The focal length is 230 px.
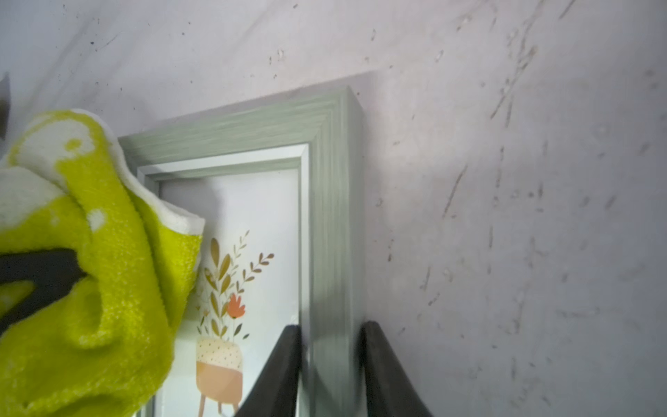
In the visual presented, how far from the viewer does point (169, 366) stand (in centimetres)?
10.9

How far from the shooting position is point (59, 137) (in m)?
0.110

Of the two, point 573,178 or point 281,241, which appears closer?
point 573,178

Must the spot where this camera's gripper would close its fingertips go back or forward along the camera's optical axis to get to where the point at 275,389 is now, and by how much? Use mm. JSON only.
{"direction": "back", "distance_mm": 32}

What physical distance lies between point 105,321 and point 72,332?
0.051ft

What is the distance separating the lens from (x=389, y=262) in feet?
0.312

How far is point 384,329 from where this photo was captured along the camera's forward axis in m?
0.095

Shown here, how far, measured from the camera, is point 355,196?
9.4 cm

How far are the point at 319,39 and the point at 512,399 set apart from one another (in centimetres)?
15.4

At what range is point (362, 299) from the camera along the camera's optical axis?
0.309 ft

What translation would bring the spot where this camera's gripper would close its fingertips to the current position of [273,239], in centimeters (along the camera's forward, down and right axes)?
(1.5, -3.6, -2.7)

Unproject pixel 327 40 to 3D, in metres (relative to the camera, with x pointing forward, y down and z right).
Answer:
(0.109, -0.072, -0.001)

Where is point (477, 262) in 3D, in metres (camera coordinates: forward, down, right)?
(0.084, 0.019, 0.053)

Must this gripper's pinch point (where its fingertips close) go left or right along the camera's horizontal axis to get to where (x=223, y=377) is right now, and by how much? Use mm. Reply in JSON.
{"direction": "left", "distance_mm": 54}

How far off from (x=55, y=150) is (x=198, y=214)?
6.6cm

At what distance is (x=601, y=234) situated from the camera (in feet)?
0.237

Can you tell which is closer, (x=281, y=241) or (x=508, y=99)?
(x=508, y=99)

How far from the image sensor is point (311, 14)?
11.3 cm

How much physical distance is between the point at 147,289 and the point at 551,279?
15.9 cm

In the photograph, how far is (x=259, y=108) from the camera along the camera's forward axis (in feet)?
0.341

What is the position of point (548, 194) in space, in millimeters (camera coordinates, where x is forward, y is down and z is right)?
(77, -4, 73)

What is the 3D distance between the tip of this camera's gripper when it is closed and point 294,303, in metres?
0.021

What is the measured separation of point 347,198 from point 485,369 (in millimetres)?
74

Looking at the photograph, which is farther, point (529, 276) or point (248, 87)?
point (248, 87)

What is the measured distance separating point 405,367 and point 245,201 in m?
0.098
